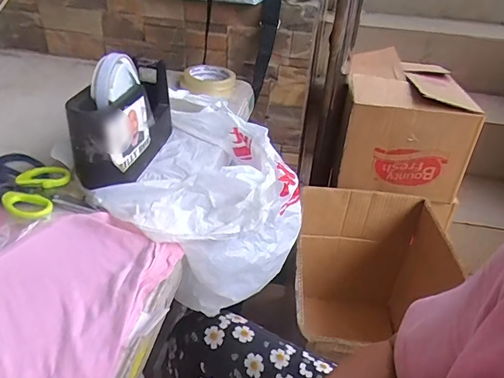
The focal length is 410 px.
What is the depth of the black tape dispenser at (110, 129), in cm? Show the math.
Edges: (133, 58), (133, 182)
Physical size ≈ 15.1 cm
Size in the image = 182 − 58 = 124 px
Depth = focal length × physical size / size in the image = 410 × 15.1 / 124 = 49.9 cm
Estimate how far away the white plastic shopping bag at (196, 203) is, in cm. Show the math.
Edges: (97, 189), (244, 300)
Physical size ≈ 23.7 cm
Size in the image = √((244 − 97)² + (300 − 189)²) = 184 px
Depth = focal length × physical size / size in the image = 410 × 23.7 / 184 = 52.8 cm
